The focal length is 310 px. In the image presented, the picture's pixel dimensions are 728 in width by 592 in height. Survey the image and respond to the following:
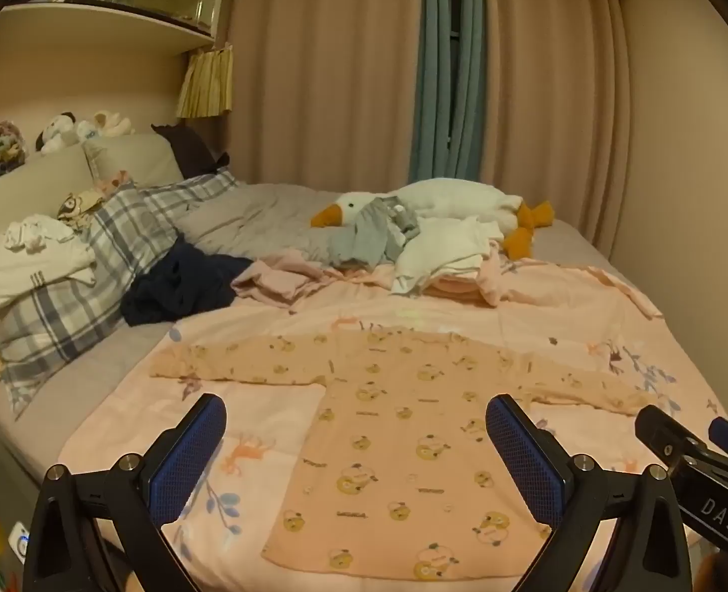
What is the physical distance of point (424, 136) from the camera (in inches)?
53.69

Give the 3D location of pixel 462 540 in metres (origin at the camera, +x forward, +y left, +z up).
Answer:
(0.256, -0.114, -0.274)

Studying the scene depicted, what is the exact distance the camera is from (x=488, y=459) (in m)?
0.359

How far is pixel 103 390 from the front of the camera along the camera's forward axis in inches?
15.73

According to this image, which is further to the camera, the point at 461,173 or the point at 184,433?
the point at 461,173

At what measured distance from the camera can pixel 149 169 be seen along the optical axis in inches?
37.44

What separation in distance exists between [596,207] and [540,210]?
1.662 ft

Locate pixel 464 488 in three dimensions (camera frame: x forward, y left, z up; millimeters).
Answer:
(322, -129, -241)

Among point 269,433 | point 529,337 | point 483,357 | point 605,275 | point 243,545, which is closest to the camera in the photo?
point 243,545

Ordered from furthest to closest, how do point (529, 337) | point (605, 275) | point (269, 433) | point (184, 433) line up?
point (605, 275) > point (529, 337) > point (269, 433) > point (184, 433)

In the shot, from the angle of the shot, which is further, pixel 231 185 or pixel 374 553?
pixel 231 185

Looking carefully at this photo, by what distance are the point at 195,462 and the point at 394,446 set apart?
0.359 meters

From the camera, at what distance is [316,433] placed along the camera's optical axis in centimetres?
40.1

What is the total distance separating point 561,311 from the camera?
73.0 centimetres

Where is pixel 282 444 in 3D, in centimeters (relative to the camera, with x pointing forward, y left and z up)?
(37.8, 11.1, -20.2)

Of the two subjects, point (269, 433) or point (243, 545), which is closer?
point (243, 545)

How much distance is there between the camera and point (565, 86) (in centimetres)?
107.5

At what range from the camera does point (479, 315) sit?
70.8cm

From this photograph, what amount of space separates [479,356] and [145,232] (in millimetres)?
921

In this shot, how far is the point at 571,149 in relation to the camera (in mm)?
1232

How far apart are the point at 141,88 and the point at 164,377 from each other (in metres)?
1.504

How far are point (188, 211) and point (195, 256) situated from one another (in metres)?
0.443

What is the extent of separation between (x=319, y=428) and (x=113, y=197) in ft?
2.876
